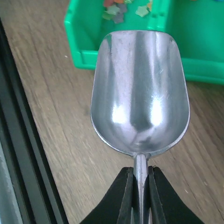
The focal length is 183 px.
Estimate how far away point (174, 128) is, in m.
0.103
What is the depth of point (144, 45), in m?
0.130
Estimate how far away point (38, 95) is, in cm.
30.9
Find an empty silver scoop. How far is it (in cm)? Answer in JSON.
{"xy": [140, 93], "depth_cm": 11.7}
